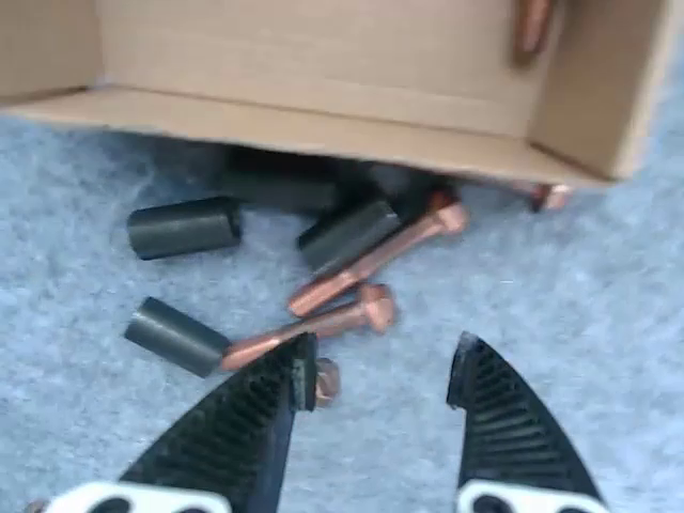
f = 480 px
* **spatial distance the sleeve at (x=176, y=338) to the box at (x=322, y=128):** 4 inches
